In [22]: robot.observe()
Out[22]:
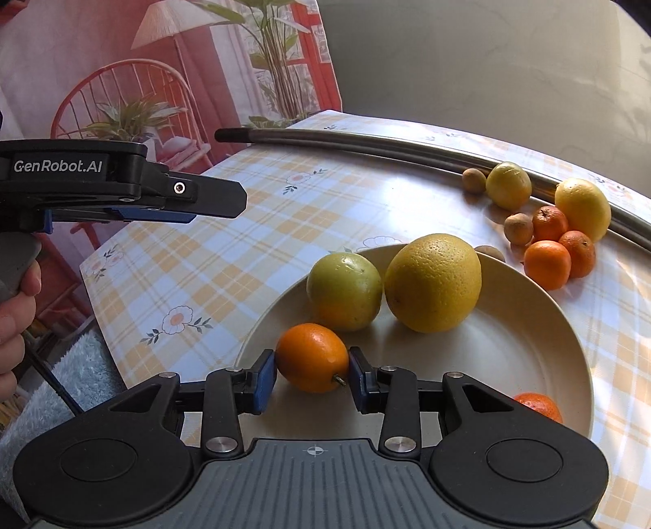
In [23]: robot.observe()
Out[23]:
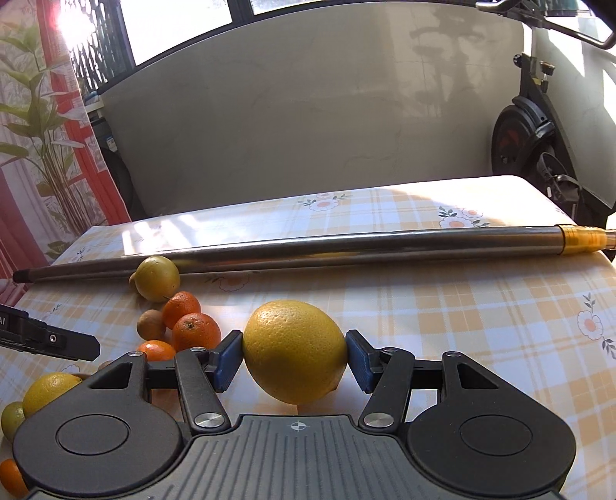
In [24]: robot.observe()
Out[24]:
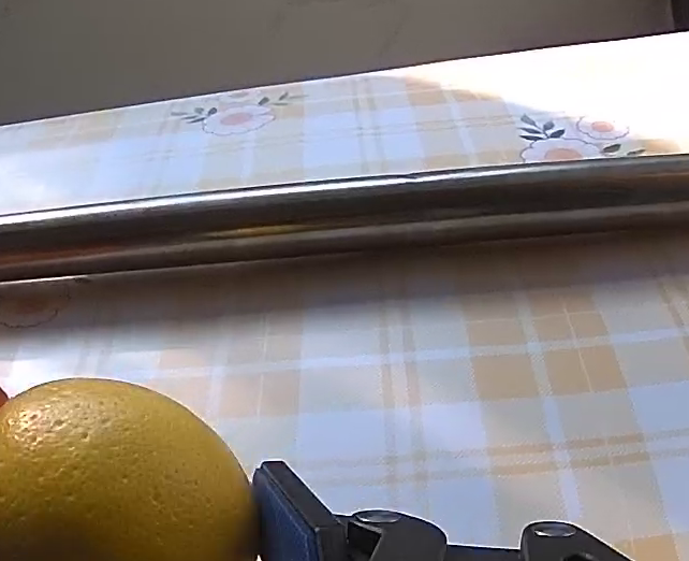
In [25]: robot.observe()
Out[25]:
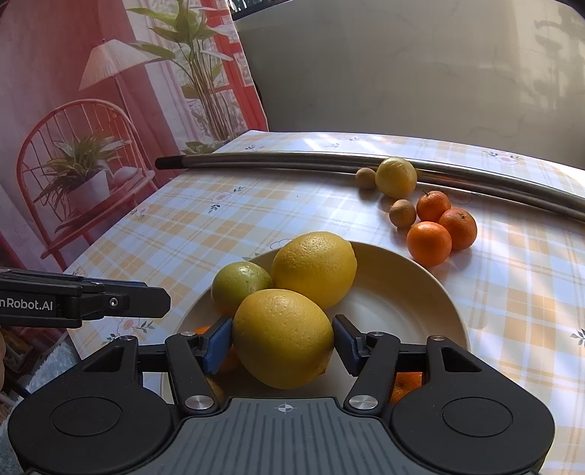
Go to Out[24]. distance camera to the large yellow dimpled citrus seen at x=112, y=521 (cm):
11.1
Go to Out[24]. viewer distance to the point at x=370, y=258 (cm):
30.6
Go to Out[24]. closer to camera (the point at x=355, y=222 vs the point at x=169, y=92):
point at x=355, y=222
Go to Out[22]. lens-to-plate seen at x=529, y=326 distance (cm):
15.2
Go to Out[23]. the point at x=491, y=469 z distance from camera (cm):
3.5
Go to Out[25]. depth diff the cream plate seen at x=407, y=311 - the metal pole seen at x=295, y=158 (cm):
-21.6
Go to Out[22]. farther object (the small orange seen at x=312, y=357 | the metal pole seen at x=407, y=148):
metal pole
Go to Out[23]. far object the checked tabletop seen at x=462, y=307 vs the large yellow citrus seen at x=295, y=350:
checked tabletop
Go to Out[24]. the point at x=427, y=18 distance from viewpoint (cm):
138.7
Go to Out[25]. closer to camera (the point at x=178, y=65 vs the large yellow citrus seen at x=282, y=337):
large yellow citrus seen at x=282, y=337
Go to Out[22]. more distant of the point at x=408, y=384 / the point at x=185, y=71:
point at x=185, y=71
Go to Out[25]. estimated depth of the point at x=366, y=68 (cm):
122.4
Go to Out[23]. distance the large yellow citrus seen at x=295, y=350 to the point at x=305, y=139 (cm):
131.7
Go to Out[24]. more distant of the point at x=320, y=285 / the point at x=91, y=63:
point at x=91, y=63
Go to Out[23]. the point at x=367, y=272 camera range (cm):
24.5
